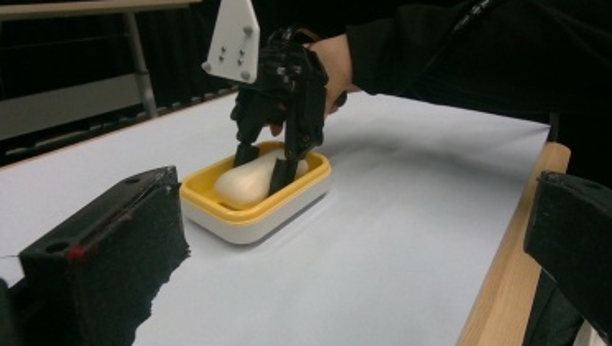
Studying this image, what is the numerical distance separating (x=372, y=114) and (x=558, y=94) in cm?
29.4

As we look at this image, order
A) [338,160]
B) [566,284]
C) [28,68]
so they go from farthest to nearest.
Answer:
[28,68] → [338,160] → [566,284]

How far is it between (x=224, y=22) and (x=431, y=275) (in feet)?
0.825

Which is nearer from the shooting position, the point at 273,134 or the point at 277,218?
the point at 277,218

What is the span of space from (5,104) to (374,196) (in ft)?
6.110

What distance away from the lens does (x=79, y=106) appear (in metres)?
1.781

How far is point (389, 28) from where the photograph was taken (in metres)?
0.347

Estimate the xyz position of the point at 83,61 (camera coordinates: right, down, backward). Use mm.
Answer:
(-1177, -588, -1921)

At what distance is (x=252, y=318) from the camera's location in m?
0.238

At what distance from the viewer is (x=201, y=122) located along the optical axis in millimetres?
556

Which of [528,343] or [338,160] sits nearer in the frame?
[528,343]

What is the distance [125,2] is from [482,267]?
5.033ft

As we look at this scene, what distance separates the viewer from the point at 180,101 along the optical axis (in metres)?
2.416

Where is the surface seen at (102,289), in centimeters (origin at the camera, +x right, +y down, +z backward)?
(-3.7, 2.1, -6.7)

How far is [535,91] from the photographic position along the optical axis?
0.315 meters

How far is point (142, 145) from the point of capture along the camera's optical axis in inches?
19.19

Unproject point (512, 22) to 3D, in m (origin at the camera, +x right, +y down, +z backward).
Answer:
(0.183, -0.133, -0.306)

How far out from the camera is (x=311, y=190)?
33.3 centimetres

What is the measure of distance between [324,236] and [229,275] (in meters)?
0.087

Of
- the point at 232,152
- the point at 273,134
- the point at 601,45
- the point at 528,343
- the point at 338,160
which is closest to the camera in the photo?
the point at 528,343

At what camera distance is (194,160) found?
444mm

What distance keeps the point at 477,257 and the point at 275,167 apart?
7.33 inches
